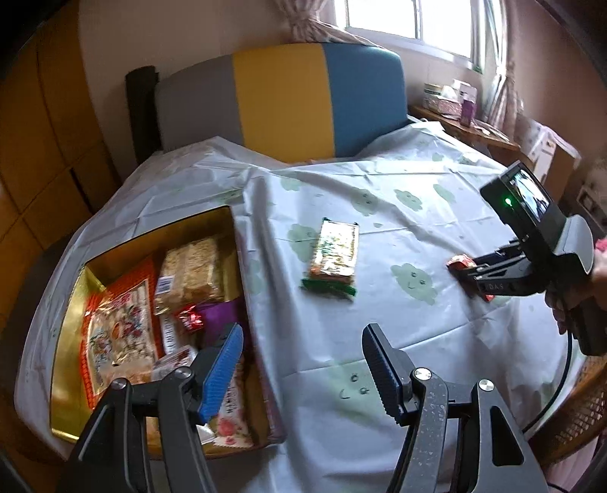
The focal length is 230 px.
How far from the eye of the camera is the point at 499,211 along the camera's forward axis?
13.8 centimetres

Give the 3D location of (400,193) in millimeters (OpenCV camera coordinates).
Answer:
(176, -126, 379)

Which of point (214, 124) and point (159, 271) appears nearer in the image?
point (159, 271)

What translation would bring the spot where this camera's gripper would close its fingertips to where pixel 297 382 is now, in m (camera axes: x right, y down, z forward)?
(-0.004, 0.068, 0.053)

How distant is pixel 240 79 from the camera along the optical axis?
68.4 centimetres

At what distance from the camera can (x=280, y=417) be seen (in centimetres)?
15.9

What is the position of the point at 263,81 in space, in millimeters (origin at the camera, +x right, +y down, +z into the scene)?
(-152, -717, 701)

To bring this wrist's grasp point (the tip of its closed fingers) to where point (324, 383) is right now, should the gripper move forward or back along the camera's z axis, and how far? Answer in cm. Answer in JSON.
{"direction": "forward", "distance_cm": 5.0}

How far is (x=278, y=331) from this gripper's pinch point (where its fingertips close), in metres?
0.10

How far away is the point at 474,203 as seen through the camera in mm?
361

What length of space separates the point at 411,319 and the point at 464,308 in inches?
2.94

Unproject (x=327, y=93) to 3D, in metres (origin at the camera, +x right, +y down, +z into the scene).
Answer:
(0.105, -0.687, 0.754)

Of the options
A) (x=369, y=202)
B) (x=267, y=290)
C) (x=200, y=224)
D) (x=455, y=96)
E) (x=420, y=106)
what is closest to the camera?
(x=267, y=290)

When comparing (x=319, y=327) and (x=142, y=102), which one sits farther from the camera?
(x=142, y=102)

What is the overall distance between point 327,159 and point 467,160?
56.4 cm

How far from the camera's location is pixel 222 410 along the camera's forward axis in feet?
0.50

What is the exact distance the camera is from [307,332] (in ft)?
0.70

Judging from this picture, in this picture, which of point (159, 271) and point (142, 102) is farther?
point (142, 102)

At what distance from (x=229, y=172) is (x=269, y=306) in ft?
1.23

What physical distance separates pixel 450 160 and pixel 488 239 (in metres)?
0.48

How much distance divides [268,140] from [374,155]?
1.424ft

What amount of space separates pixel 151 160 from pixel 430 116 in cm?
128.6

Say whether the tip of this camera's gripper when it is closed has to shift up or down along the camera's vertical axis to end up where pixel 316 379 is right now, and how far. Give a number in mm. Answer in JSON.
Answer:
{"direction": "down", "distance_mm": 65}

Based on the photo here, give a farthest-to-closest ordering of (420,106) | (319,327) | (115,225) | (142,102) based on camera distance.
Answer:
(420,106)
(142,102)
(115,225)
(319,327)

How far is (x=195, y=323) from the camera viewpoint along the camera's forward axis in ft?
0.64

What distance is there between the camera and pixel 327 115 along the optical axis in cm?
80.9

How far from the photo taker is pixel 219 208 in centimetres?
28.6
